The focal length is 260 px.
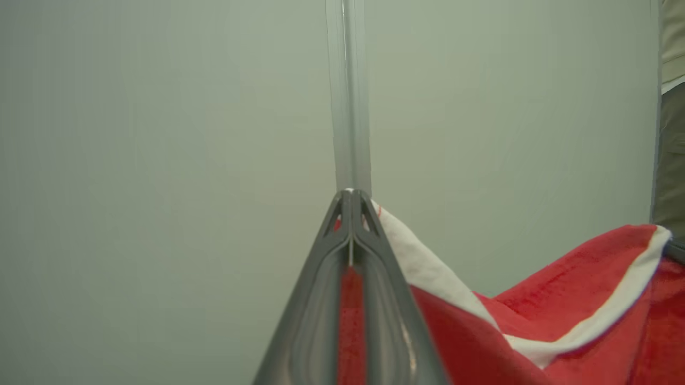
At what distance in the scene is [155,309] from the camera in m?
0.407

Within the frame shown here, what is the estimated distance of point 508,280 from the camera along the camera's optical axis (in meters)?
0.609

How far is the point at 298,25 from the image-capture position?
43.3cm

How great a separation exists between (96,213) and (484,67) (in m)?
0.744

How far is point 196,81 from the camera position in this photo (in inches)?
15.68

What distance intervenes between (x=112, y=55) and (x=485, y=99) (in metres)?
0.665

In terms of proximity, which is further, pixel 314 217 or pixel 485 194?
pixel 485 194

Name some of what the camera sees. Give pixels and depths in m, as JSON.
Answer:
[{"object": "pale wall", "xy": [160, 133], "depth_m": 0.390}]

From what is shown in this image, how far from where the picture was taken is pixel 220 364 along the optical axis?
1.444 ft

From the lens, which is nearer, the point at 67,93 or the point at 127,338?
the point at 67,93

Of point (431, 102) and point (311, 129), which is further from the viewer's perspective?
point (431, 102)

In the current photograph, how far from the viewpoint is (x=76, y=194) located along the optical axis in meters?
0.365

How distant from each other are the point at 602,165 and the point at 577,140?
0.120 m

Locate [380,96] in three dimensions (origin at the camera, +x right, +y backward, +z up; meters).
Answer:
(0.071, -0.491, 0.164)

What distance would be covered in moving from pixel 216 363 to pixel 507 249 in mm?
643

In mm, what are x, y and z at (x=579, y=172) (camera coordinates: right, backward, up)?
(596, -642, 27)

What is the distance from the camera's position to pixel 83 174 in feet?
1.200

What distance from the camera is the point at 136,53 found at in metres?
0.373
